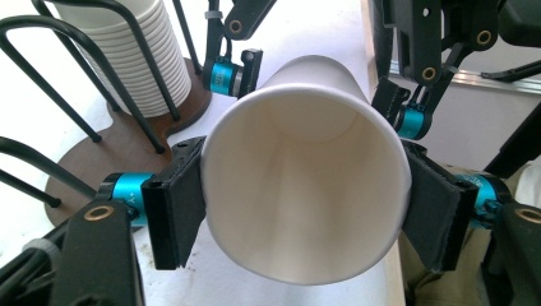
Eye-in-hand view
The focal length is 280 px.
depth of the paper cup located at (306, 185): 0.140 m
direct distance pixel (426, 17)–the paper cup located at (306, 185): 0.087 m
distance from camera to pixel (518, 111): 1.008 m
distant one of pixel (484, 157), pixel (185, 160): pixel (484, 157)
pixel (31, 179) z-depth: 0.251 m
